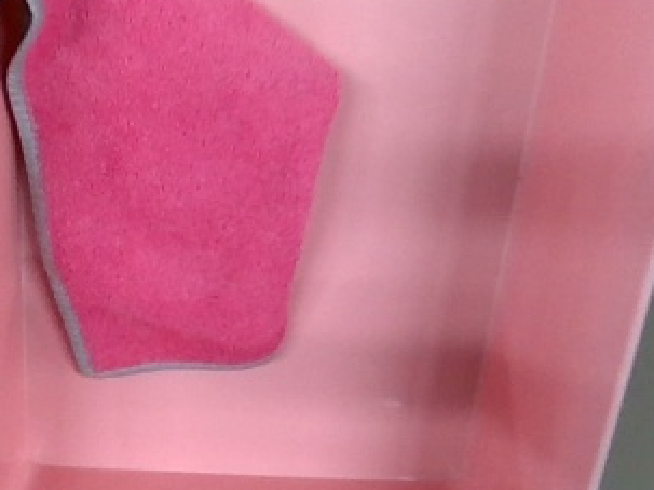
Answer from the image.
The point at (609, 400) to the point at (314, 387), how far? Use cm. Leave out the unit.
13.7
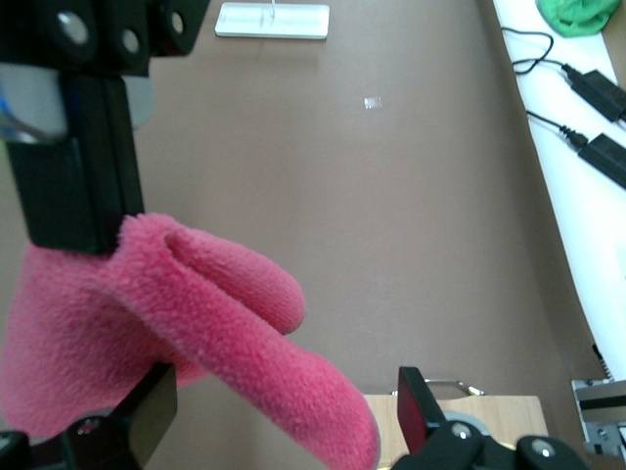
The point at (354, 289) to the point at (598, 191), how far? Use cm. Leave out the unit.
43.4
